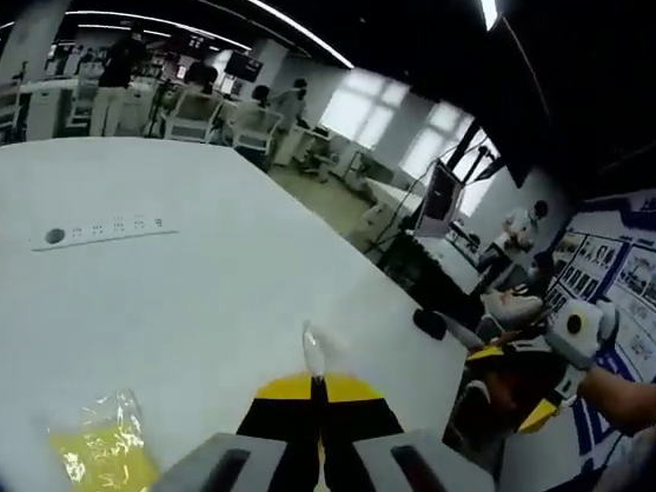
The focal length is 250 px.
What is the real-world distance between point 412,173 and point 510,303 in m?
3.571

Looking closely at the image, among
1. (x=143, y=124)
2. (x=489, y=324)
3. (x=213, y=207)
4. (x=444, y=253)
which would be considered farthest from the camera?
(x=143, y=124)

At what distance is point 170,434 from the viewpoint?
0.498 ft

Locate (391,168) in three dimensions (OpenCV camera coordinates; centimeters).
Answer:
(124.0, -150.3, 459.2)

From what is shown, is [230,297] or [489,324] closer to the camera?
[230,297]

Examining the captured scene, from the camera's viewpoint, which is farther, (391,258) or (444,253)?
(391,258)

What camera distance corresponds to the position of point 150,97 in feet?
6.385

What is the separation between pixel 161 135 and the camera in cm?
191.4

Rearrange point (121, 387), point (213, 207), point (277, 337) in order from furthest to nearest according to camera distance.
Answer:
1. point (213, 207)
2. point (277, 337)
3. point (121, 387)

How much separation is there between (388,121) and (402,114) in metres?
0.332

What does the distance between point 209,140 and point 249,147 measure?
564 millimetres

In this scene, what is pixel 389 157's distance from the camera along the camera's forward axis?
455.8 cm

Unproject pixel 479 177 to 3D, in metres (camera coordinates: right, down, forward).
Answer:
(1.053, -0.485, 1.452)

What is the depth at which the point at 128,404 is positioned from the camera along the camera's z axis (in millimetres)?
149

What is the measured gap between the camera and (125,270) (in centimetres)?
27.5

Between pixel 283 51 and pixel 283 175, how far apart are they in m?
4.255

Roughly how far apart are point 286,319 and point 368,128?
16.639 feet

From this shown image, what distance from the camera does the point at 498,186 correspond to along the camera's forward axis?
11.511 feet

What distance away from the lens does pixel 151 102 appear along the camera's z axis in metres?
2.019

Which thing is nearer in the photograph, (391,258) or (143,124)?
(391,258)

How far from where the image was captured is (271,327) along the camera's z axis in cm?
34.4

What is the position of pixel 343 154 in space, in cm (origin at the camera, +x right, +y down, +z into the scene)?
(31.7, -184.1, 480.1)

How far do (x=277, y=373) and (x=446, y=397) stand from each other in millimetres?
331
